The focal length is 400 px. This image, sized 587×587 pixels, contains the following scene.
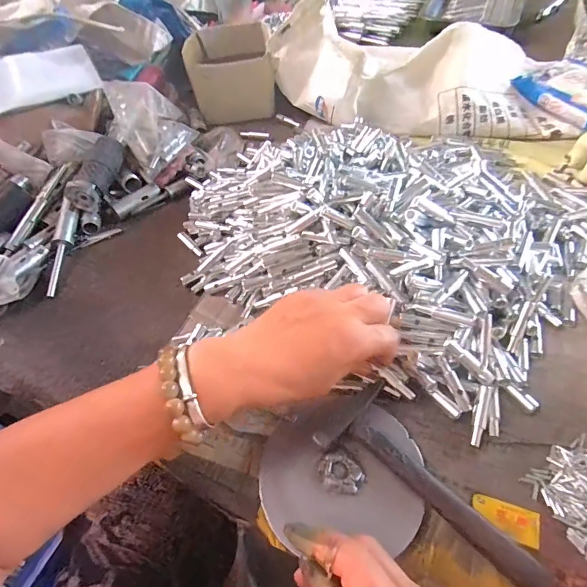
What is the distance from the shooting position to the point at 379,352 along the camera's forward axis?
318 mm

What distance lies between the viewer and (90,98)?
0.61 metres

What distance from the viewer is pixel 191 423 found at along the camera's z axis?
269 mm

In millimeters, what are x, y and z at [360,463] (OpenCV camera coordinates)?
(53, 133, 315)

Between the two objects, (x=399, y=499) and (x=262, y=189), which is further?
(x=262, y=189)

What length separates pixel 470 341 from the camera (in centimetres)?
36.9

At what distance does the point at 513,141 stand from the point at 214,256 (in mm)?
461

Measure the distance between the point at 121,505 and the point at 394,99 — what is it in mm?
629

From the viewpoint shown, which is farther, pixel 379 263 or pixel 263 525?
pixel 379 263

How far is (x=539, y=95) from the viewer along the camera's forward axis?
1.983 feet

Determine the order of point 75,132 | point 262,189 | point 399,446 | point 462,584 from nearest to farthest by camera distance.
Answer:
1. point 462,584
2. point 399,446
3. point 262,189
4. point 75,132

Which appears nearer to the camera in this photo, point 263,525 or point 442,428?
point 263,525

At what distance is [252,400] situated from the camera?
0.944 ft

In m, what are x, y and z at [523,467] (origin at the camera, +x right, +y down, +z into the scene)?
(0.182, 0.138, 0.317)

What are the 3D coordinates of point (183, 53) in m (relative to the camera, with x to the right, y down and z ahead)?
(-0.185, -0.403, 0.674)

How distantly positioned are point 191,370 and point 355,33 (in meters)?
0.85

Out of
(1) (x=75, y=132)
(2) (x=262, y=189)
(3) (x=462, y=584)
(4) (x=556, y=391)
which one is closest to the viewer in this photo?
(3) (x=462, y=584)

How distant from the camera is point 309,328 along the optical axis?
1.017 feet

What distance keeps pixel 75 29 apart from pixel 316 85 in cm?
36.2

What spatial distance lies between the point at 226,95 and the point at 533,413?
64.7 centimetres

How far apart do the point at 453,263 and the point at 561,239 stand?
0.17 meters

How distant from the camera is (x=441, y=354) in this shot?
36.3 cm

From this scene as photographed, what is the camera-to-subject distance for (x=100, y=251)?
526 millimetres
